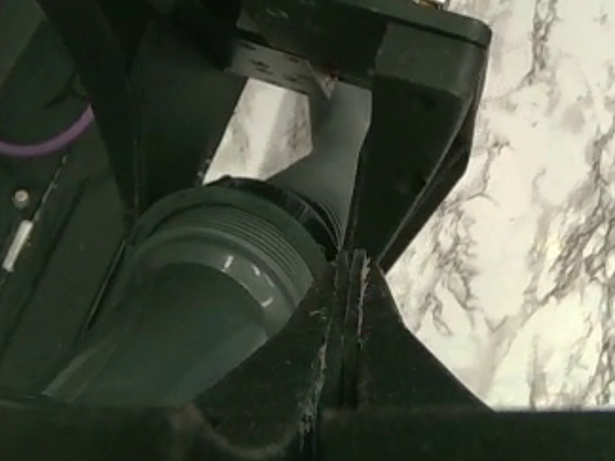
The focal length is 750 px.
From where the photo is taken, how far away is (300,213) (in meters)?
0.228

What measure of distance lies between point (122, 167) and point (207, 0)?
0.055 m

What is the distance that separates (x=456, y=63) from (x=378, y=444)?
0.411 ft

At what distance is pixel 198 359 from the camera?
177mm

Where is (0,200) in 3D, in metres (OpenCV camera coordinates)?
(-0.215, -0.022, 0.548)

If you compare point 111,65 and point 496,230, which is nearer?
point 111,65

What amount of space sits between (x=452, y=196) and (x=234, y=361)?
1.444ft

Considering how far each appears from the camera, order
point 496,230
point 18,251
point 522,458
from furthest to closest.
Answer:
point 496,230 → point 18,251 → point 522,458

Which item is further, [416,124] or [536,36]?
[536,36]

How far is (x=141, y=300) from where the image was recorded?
19.0 cm

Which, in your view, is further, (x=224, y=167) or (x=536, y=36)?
(x=536, y=36)

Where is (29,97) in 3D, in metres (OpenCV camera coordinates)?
(-0.204, -0.099, 0.567)

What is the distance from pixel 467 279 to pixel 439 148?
1.416ft

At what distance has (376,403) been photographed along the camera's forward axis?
0.265 ft

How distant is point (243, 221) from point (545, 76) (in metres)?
0.502

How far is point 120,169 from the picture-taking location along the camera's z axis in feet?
0.738

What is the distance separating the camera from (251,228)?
0.214 m

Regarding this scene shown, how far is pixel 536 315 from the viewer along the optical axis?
0.589 meters

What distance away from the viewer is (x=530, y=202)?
61.1cm

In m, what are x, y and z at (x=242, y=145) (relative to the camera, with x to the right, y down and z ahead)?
(-0.050, -0.067, 0.585)

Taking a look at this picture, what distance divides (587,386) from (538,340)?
0.054 meters

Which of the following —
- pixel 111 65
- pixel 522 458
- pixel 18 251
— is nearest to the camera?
pixel 522 458

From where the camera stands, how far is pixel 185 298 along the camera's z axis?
0.628 ft
